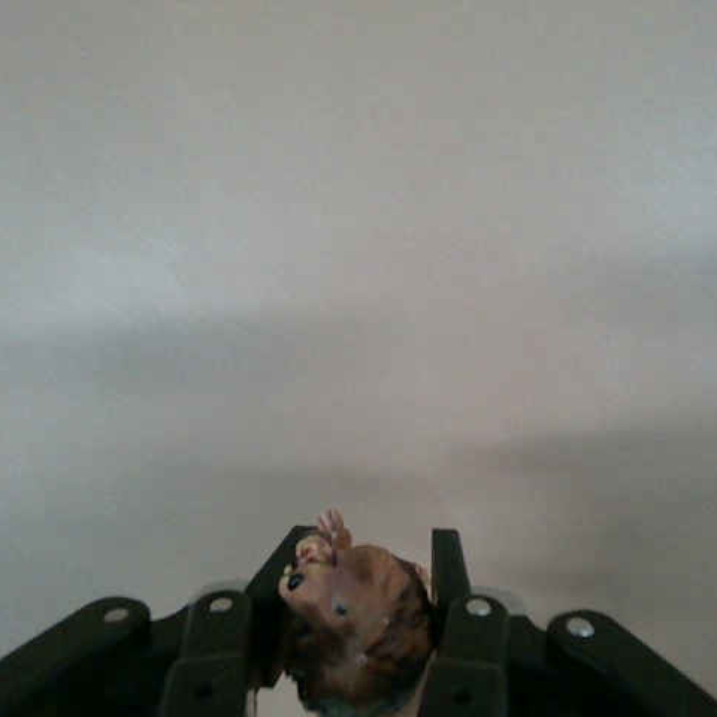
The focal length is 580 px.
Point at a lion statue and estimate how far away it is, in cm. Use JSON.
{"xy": [356, 626], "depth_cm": 11.1}
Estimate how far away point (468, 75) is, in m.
0.230
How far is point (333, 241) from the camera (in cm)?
24.7
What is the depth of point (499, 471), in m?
0.254
